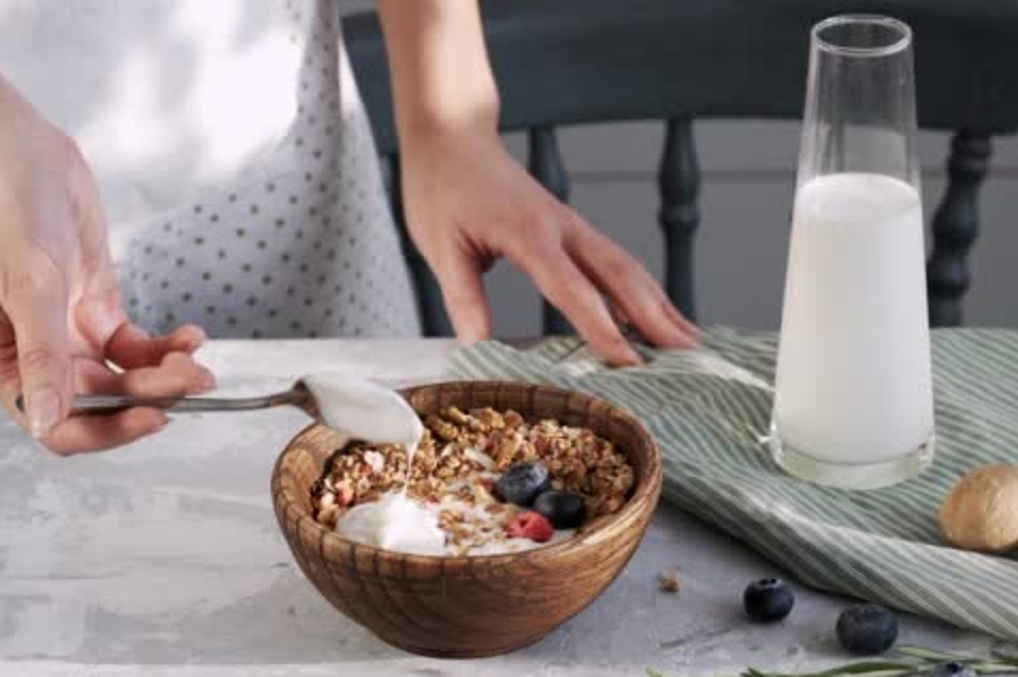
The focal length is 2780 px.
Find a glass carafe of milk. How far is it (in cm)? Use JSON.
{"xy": [857, 271], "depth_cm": 107.6}
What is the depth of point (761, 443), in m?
1.14
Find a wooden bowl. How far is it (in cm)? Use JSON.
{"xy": [471, 582], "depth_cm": 95.2}
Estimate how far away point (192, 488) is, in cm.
112.2
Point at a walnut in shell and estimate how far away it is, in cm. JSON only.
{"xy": [993, 509], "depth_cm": 104.7}
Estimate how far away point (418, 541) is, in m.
0.97
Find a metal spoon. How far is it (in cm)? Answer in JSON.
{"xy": [192, 403], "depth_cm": 105.7}
